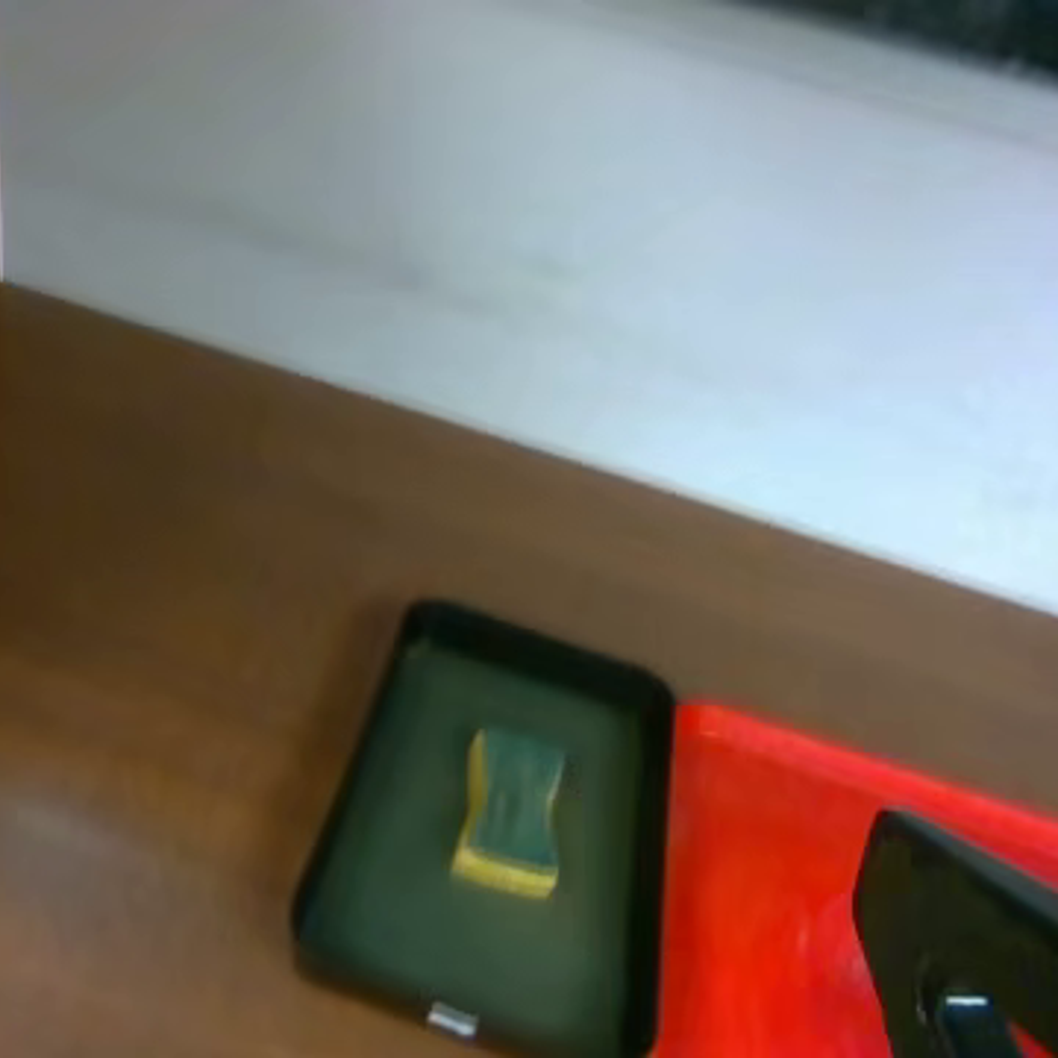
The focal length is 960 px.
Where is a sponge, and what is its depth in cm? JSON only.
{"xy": [515, 765], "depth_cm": 57.0}
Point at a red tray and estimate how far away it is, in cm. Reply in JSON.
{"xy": [777, 794], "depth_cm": 63.0}
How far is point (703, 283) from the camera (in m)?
0.77
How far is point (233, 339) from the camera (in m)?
0.92
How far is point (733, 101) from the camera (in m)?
0.69
